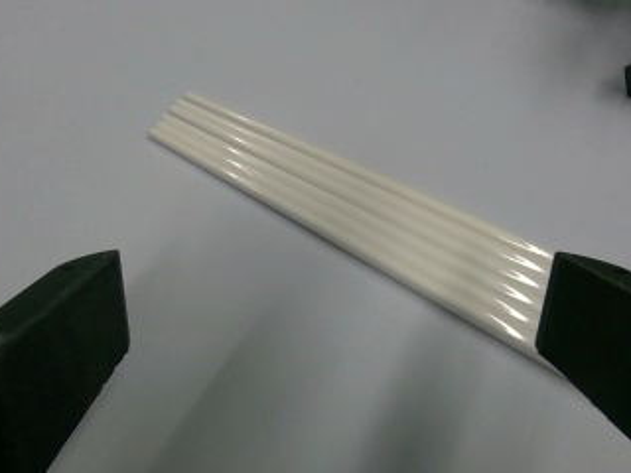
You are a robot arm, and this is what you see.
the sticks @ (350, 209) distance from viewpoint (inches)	6.1
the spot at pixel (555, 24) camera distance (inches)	9.4
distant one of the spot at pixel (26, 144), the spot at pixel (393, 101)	spot at pixel (393, 101)
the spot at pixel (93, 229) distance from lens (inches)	5.6
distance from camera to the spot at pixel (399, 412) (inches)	4.9
